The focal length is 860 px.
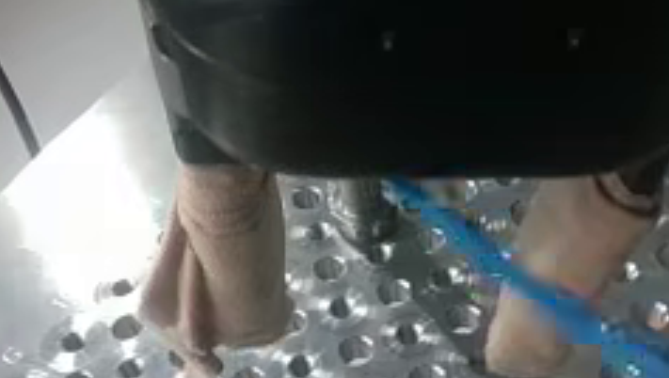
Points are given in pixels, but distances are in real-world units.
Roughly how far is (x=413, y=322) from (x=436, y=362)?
0.52 inches

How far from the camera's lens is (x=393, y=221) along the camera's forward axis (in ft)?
0.772

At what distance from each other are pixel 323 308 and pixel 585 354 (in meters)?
0.066

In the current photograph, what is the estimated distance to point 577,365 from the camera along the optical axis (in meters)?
0.197

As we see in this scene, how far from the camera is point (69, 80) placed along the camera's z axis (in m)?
1.444

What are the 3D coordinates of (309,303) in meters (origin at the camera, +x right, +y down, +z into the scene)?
(-0.007, 0.030, 0.222)

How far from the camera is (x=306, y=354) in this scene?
0.211 meters

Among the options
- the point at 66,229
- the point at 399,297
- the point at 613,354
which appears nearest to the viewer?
the point at 613,354

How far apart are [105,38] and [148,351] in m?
1.380

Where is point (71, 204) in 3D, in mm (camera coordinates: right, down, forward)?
(-79, 5, 261)

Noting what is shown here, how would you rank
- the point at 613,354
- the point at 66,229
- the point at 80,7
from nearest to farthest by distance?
the point at 613,354
the point at 66,229
the point at 80,7

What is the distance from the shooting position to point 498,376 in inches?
7.81

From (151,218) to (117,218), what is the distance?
1.1 centimetres

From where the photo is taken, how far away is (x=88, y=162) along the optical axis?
0.899ft

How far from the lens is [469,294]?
0.708 ft

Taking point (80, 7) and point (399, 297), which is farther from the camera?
point (80, 7)

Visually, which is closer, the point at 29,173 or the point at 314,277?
the point at 314,277

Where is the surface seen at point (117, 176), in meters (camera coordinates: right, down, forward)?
(-0.067, -0.004, 0.267)

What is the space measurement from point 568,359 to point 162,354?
0.101 m

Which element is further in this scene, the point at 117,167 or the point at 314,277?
the point at 117,167

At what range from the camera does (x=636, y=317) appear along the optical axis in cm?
20.4

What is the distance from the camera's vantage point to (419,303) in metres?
0.217

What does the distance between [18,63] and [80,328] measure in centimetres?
137.2
